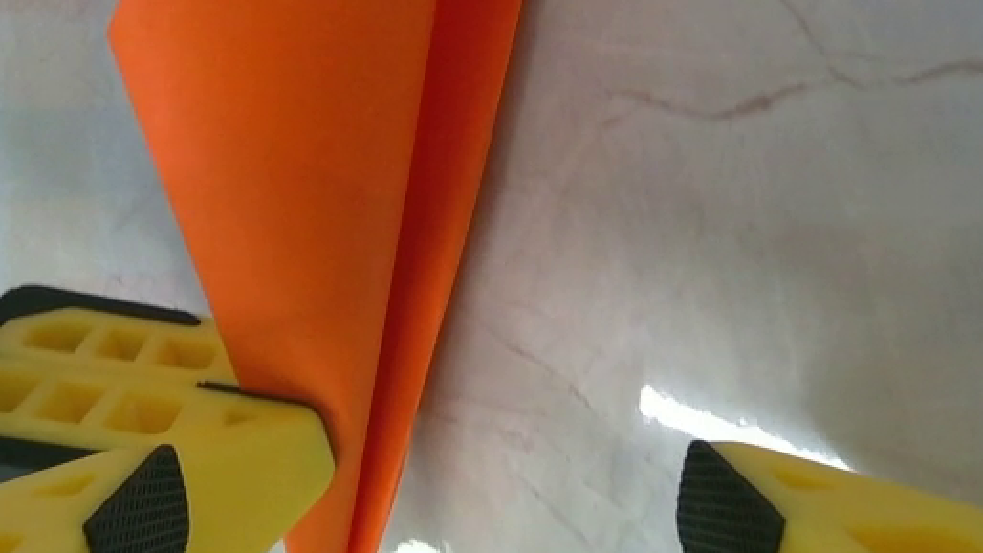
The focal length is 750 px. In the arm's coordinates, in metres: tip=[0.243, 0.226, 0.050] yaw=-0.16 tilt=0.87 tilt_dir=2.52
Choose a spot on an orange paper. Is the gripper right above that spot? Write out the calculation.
Orange paper: pixel (316, 22)
Spot straight below the gripper: (624, 391)
Error right in the image ≈ -0.029 m
Error up in the image ≈ 0.059 m
Image right, in the arm's axes = (cos(yaw), sin(yaw)) = (cos(-0.16), sin(-0.16)) = (0.987, -0.159)
Image up, in the arm's axes = (-sin(yaw), cos(yaw)) = (0.159, 0.987)
Move = error right × image right + error up × image up = -0.029 × (0.987, -0.159) + 0.059 × (0.159, 0.987) = (-0.019, 0.063) m
Target = tip + move = (0.243, 0.226) + (-0.019, 0.063) = (0.224, 0.289) m
Length of the move = √((-0.019)² + 0.063²) = 0.066 m
Lined up (within 0.02 m)? 0.066 ≥ 0.02, so no
